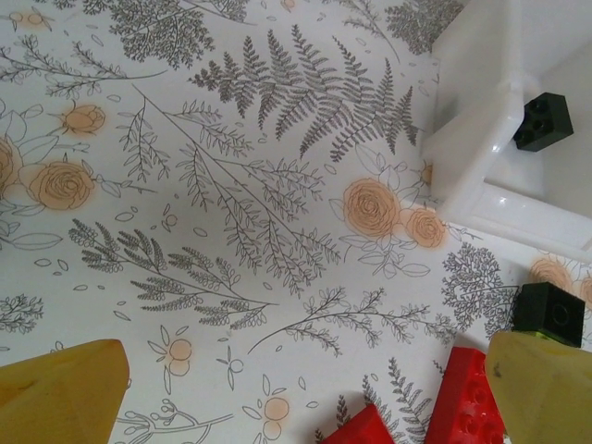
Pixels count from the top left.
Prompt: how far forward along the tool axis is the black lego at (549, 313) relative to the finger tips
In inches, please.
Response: 4.2 inches

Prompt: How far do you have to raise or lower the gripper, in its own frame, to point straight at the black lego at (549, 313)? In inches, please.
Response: down 3.0 inches

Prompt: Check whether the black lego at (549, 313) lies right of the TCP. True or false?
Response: true

